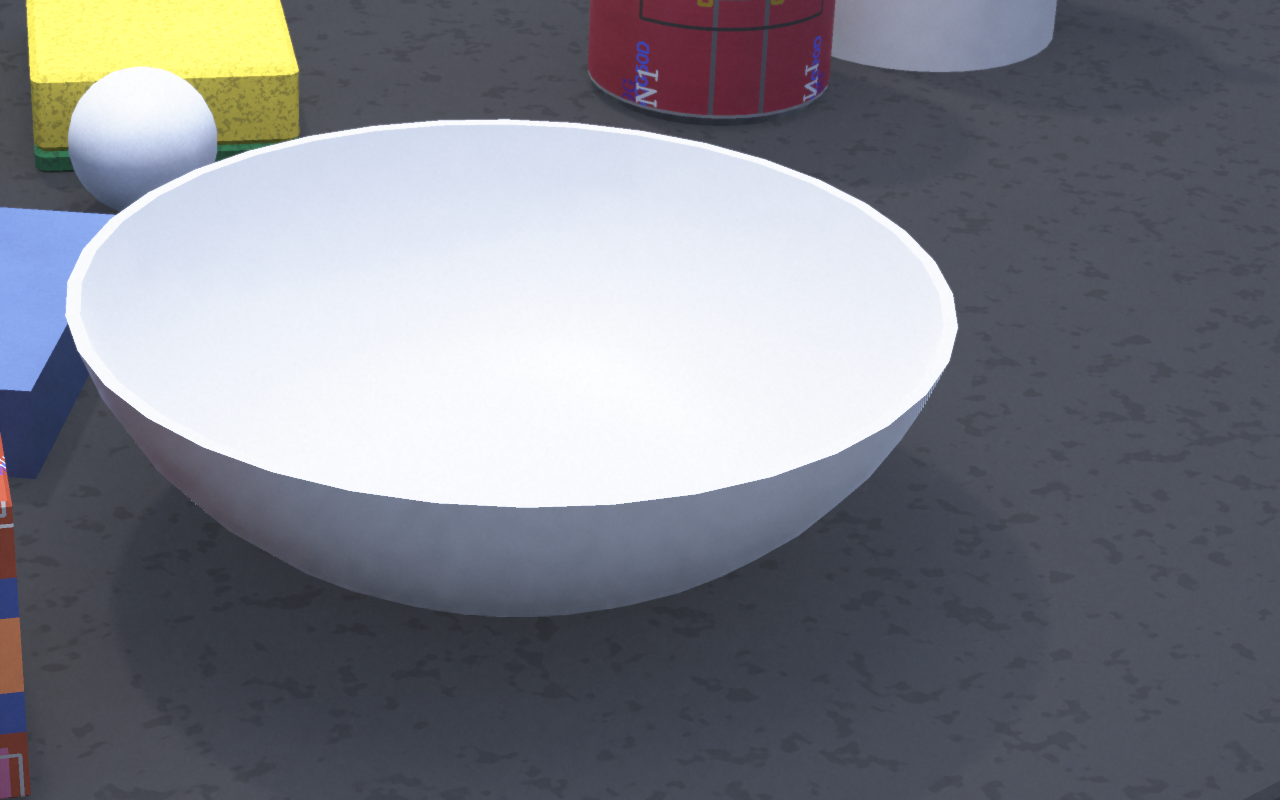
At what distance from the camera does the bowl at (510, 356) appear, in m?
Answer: That's 0.711 metres.
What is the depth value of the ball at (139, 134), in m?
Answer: The camera is 0.773 metres from the ball at (139, 134).
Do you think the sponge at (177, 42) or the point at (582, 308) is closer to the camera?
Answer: the point at (582, 308)
